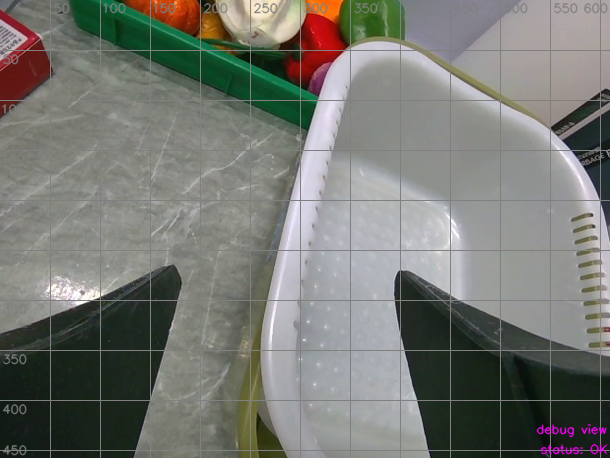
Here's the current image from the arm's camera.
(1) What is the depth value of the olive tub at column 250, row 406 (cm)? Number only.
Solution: 19.2
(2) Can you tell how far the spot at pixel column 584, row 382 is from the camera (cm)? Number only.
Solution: 5.0
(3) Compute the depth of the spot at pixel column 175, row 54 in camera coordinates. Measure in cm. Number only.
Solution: 40.4
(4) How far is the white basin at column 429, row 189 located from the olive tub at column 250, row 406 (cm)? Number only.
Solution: 34.5
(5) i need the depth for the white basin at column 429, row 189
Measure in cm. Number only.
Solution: 45.7
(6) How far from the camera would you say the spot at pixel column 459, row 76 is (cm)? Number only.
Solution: 35.2
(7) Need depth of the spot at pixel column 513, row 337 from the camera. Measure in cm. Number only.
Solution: 8.3
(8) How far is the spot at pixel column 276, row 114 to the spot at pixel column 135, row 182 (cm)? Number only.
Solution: 18.5
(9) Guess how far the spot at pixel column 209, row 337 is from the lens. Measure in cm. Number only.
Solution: 35.3
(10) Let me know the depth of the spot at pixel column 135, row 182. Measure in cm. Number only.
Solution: 37.6
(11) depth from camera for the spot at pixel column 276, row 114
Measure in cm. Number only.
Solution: 46.5
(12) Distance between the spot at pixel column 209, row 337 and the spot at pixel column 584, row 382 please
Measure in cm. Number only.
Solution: 33.8
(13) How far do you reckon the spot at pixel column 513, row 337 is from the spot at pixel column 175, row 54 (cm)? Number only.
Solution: 42.4
